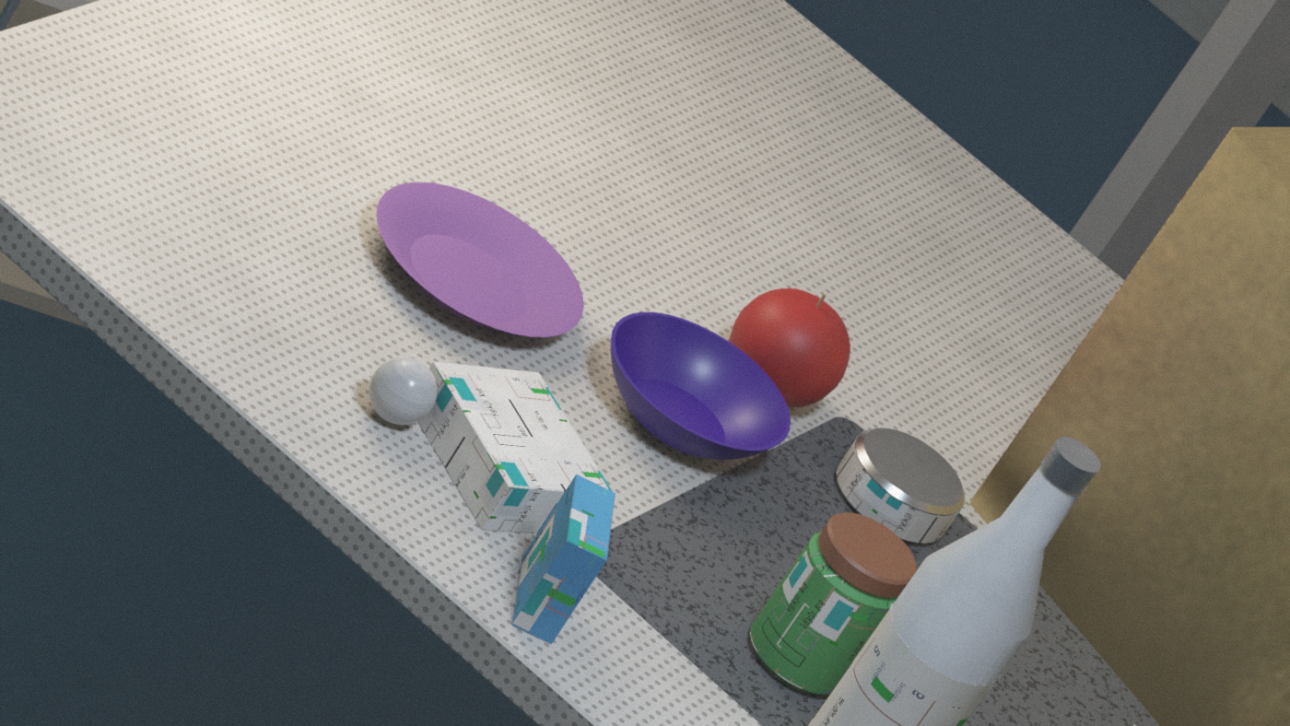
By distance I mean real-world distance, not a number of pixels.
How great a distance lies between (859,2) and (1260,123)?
2.001 feet

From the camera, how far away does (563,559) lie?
2.999 metres

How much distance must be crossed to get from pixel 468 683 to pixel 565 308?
42.39 inches

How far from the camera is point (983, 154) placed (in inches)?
223.85

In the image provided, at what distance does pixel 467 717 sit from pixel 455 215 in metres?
1.034

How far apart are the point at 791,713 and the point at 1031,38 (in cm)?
298.2

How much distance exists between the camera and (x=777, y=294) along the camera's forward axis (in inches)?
132.74

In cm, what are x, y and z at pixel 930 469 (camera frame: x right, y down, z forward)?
(19.2, 7.2, 336.1)

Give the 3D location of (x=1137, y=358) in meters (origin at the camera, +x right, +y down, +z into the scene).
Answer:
(0.328, -0.003, 3.325)

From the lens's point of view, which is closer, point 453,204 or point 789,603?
point 789,603

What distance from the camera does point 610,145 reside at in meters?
3.570

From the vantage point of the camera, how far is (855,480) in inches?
131.18

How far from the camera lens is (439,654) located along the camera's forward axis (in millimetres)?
4358

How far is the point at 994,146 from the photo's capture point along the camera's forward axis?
5.717 meters

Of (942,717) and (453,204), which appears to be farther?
(453,204)

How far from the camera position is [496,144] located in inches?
137.25

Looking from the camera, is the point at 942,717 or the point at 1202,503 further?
the point at 1202,503
